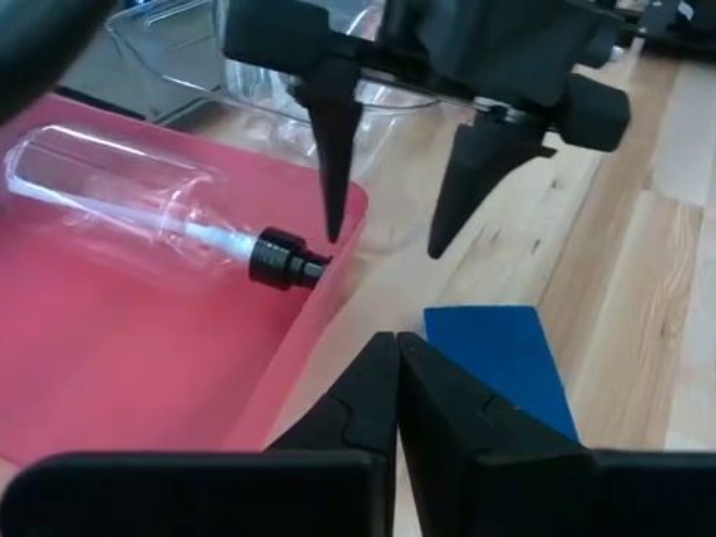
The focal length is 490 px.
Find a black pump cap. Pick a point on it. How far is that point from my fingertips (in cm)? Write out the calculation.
Where the fingertips would meet: pixel (398, 357), depth ≈ 11.0 cm
Black pump cap: pixel (285, 266), depth ≈ 23.8 cm
Ahead = object depth - fingertip depth = 23.8 - 11.0 = 12.8 cm
Right of the fingertips ≈ -4.4 cm
Down from the fingertips ≈ -2.2 cm
Total distance = √(ahead² + right² + down²) = √(12.8² + (-4.4)² + (-2.2)²) = 13.7 cm
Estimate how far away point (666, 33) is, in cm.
52.5
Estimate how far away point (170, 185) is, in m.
0.256
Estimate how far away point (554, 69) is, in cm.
19.9
